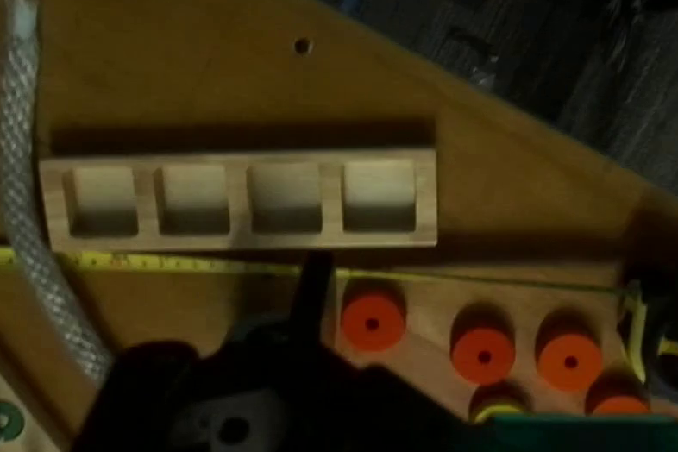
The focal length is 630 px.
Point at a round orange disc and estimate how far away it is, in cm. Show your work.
Location: (571, 364)
Edge pixels: (549, 383), (592, 339)
Apparent size = √((592 − 549)² + (383 − 339)²) = 62 px
Real size ≈ 3.4 cm
Depth = focal length × real size ÷ apparent size = 630 × 3.4 ÷ 62 = 34.5 cm
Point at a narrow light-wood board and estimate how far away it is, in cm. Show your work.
Location: (291, 198)
Edge pixels: (44, 204), (435, 197)
Apparent size = √((435 − 44)² + (204 − 197)²) = 391 px
Real size ≈ 21.2 cm
Depth = focal length × real size ÷ apparent size = 630 × 21.2 ÷ 391 = 34.2 cm
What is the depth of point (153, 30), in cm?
33.6
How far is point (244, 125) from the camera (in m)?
0.344
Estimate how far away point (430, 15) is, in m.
1.177
